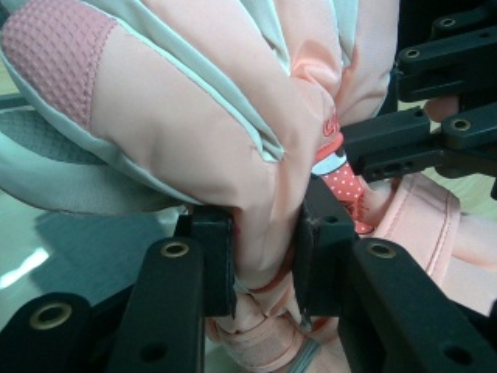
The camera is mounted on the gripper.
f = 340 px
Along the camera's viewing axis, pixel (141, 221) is 30 centimeters out.
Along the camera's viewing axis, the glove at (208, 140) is 7 centimeters out.
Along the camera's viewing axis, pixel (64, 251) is 27 centimeters out.
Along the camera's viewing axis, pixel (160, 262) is 7 centimeters out.
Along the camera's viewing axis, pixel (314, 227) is 8 centimeters out.
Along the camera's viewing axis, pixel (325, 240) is 8 centimeters out.
